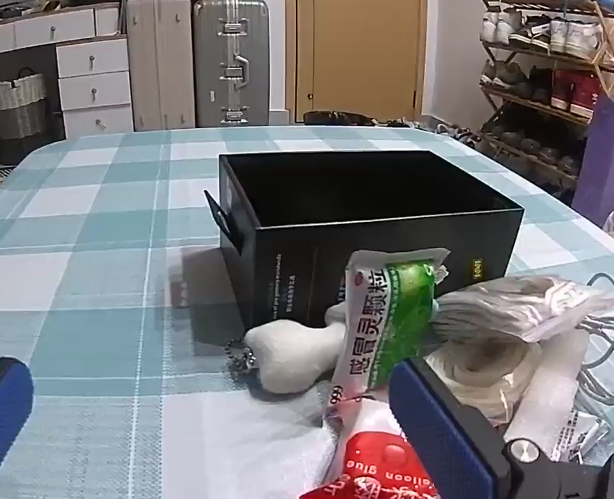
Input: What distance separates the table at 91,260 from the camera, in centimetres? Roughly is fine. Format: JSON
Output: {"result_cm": 29}
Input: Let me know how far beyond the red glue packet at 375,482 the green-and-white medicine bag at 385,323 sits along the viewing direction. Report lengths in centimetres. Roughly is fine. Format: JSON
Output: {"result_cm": 5}
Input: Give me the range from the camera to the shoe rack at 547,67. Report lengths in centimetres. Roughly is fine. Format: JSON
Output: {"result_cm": 149}
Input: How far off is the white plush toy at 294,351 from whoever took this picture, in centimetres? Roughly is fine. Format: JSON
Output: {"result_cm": 20}
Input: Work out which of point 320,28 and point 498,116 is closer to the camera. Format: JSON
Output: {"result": "point 498,116"}
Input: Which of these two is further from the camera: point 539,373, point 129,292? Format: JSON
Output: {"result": "point 129,292"}
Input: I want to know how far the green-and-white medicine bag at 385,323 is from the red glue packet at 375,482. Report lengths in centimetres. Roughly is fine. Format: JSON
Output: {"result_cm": 7}
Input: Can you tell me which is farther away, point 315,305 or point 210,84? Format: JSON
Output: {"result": "point 210,84"}
